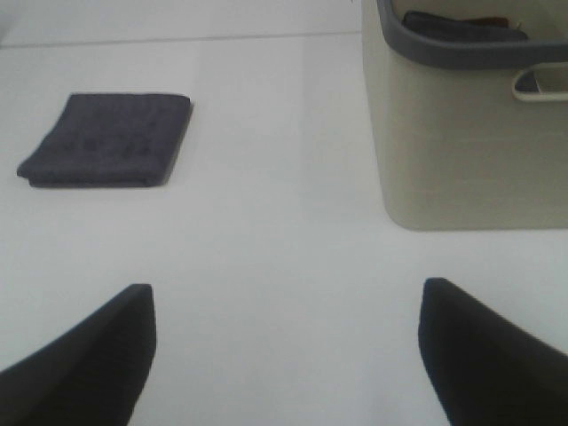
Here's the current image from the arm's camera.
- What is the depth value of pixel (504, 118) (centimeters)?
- It's about 31.1 cm away.
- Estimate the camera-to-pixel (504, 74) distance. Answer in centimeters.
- Looks like 28.0 cm.
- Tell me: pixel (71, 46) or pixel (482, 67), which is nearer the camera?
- Looks like pixel (482, 67).
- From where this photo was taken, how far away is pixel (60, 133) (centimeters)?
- Its depth is about 52.5 cm.
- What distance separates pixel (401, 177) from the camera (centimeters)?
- About 38.4 cm from the camera.
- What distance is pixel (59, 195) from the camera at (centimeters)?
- 49.1 cm, roughly.
